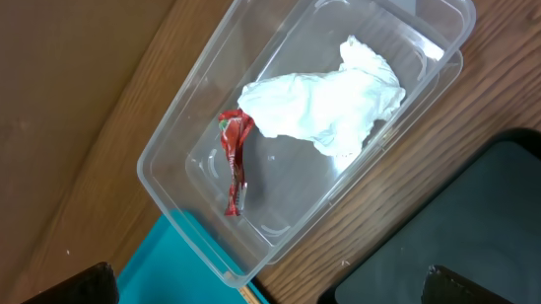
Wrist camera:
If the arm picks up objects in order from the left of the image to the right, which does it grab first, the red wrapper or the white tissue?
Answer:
the red wrapper
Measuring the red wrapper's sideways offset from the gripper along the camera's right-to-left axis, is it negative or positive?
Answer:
positive
